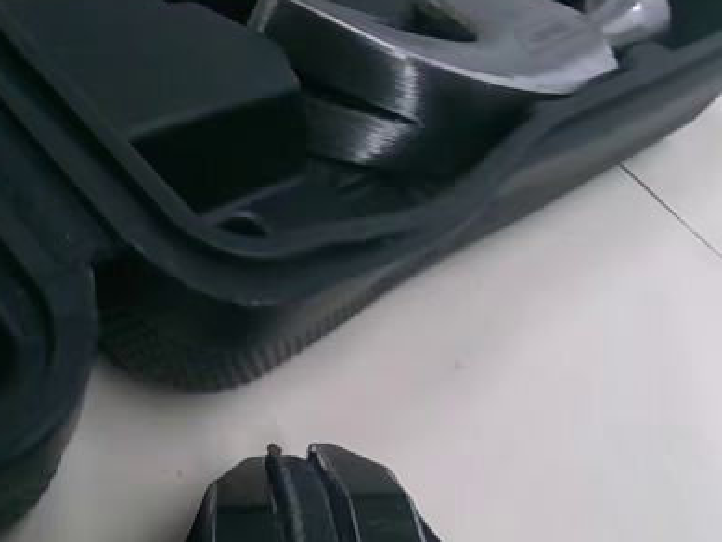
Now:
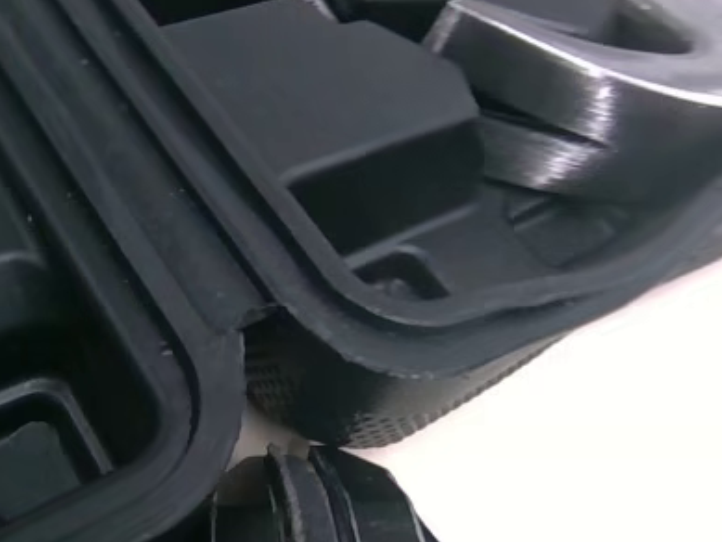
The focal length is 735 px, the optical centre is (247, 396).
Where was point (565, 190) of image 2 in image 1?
[382, 164]
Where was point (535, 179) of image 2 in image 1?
[356, 154]
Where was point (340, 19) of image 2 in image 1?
[168, 0]
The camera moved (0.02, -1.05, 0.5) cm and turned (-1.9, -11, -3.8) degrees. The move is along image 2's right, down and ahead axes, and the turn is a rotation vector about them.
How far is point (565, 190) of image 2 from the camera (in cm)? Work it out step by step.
Same point in image 1: (382, 164)
Lens distortion: small
Corrected for the turn = (382, 164) rotated by (1.9, 11, 3.8) degrees = (555, 137)
Shift in y = 137 − 190 = -53 px
Pixels from centre = 137 − 396 = -259 px
Depth = (focal length × move down − pixels from centre × move ahead) / shift = (735 × (-1.05) − (-259) × 0.5) / (-53) = (-771.75 − (-129.5)) / (-53) = -642.25 / (-53) = 12.1 cm
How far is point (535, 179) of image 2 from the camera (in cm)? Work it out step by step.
Same point in image 1: (356, 154)
Lens distortion: small
Corrected for the turn = (356, 154) rotated by (1.9, 11, 3.8) degrees = (527, 126)
Shift in y = 126 − 179 = -53 px
Pixels from centre = 126 − 396 = -270 px
Depth = (focal length × move down − pixels from centre × move ahead) / shift = (735 × (-1.05) − (-270) × 0.5) / (-53) = (-771.75 − (-135)) / (-53) = -636.75 / (-53) = 12.0 cm
